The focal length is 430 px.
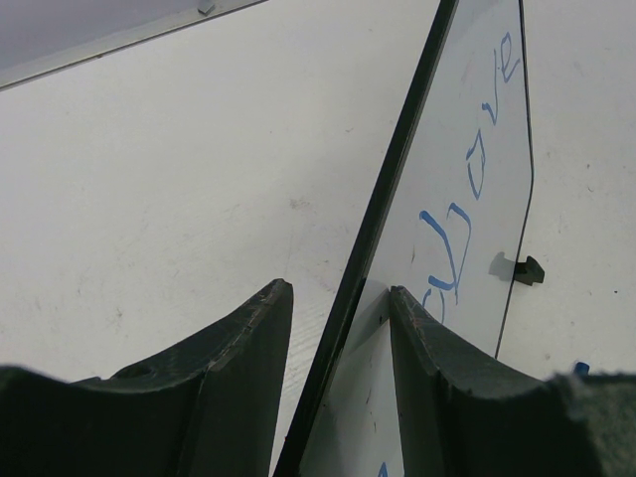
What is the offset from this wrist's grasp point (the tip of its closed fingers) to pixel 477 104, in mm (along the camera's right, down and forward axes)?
(76, -89, 70)

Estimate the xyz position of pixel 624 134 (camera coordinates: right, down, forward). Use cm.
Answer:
(35.4, -12.0, 46.6)

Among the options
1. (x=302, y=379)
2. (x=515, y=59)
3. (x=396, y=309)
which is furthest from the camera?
(x=302, y=379)

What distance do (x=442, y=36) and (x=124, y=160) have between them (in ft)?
1.277

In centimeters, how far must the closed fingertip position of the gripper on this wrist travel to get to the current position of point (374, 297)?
1.4

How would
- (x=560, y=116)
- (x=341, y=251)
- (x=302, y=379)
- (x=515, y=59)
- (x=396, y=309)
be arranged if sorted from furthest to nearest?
(x=560, y=116) > (x=341, y=251) > (x=302, y=379) > (x=515, y=59) > (x=396, y=309)

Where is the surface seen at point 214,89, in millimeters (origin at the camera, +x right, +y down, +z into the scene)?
(-114, -165, 490)

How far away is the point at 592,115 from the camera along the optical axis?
0.475 meters

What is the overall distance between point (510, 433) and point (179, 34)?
57.3 centimetres

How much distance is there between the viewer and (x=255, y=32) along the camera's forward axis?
0.518 meters

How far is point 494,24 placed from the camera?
22.5cm

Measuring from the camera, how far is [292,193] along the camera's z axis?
44.6 centimetres

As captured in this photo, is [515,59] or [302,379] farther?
[302,379]

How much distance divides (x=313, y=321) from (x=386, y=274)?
0.864ft

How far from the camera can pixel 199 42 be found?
1.685ft

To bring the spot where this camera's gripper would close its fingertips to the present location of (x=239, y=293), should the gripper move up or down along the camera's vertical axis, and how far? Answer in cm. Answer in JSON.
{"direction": "down", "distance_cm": 3.3}

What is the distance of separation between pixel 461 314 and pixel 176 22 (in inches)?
19.29

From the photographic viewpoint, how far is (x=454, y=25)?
16.8 cm

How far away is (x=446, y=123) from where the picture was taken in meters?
0.182

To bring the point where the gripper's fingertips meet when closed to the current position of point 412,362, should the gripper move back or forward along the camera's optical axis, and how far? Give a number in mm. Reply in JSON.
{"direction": "back", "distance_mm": 70}

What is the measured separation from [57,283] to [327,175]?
0.909 feet

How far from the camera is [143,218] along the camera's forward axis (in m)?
0.439

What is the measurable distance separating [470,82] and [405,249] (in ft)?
0.320

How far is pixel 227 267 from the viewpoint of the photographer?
420 mm

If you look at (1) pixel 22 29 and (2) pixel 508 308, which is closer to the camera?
(2) pixel 508 308

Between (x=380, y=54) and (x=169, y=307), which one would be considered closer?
(x=169, y=307)

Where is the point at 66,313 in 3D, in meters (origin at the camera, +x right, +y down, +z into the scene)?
(-0.229, 0.069, 0.409)
